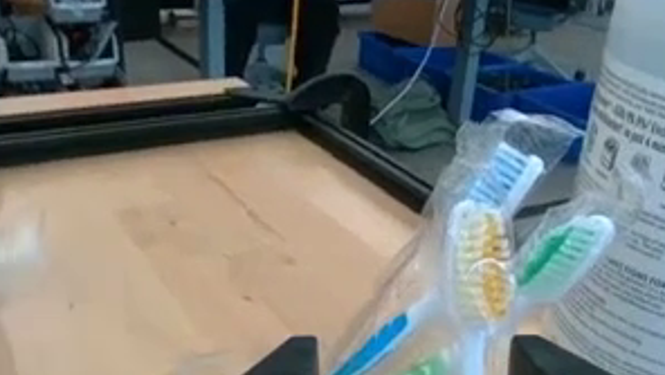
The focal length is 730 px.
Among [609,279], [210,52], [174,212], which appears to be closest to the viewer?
[609,279]

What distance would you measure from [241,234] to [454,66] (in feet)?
9.31

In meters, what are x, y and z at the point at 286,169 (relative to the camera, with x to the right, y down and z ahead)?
(-0.039, -0.014, 0.626)

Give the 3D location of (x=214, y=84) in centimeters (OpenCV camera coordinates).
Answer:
(-12.9, -11.2, 81.3)

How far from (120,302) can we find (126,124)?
259 millimetres

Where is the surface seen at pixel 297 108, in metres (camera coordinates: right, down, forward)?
(-0.033, -0.074, 0.707)

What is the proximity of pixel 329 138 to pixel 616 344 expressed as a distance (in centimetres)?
43.6

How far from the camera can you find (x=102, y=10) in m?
2.13

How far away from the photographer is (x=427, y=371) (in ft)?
0.70

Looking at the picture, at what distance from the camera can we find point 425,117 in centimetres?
321.9

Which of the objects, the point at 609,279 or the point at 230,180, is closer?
the point at 609,279

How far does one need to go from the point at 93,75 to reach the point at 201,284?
186.6 cm

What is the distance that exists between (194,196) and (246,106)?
0.18 m

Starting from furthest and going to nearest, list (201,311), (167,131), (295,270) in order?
1. (167,131)
2. (295,270)
3. (201,311)

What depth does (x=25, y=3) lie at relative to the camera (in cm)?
205.5

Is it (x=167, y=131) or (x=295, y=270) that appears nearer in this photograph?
(x=295, y=270)

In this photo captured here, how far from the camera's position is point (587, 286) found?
0.27 meters

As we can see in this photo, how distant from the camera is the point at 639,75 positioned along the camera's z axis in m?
0.24

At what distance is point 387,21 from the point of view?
369.4cm

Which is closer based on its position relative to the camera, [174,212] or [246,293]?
[246,293]

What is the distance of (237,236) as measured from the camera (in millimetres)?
507

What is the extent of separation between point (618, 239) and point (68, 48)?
211.0cm

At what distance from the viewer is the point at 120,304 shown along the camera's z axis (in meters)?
0.42
